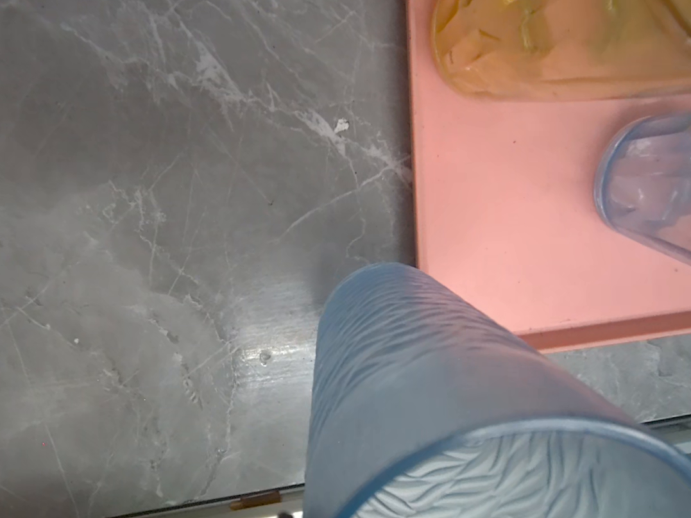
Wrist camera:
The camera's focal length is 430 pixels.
Where along the depth axis is point (522, 166), counting from the camera in inches? -> 9.6 inches
How much is the distance from point (192, 97) to point (376, 249) in inches? -> 4.7 inches
Depth to point (192, 97), please. (Unit: inches) -> 8.4 inches
What's the z-distance of point (235, 134) from the camera in inches? -> 8.6 inches
At what distance from the camera does point (376, 249) appear in inches? -> 9.5 inches
